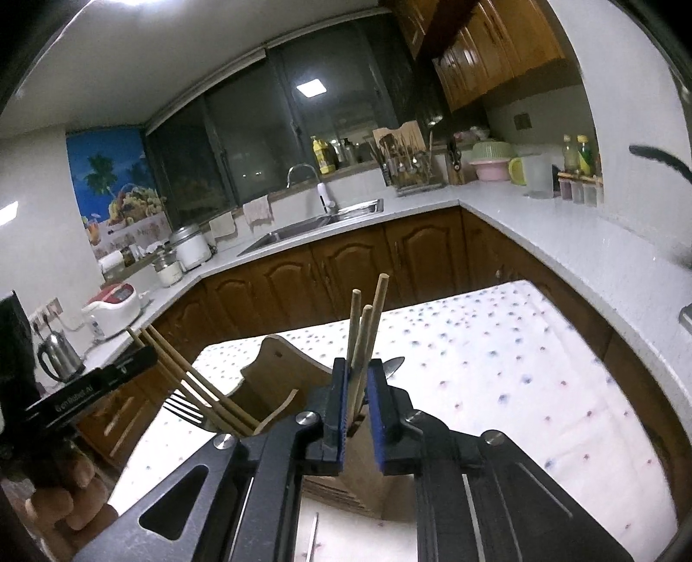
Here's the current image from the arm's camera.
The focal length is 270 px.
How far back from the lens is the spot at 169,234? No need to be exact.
about 187 centimetres
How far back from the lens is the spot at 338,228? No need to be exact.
about 115 centimetres
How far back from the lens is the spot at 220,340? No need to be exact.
about 144 centimetres
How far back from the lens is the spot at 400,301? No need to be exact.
about 131 centimetres
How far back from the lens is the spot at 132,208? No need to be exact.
about 146 centimetres
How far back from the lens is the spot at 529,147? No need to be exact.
about 101 centimetres
